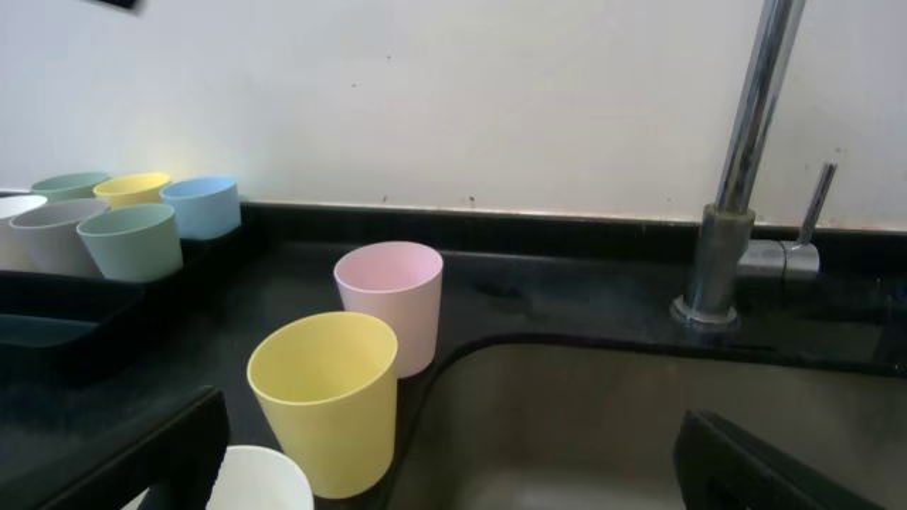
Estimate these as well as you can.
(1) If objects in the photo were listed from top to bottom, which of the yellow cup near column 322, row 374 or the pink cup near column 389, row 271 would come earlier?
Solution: the pink cup
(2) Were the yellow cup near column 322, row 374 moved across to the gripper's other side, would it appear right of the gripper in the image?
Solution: yes
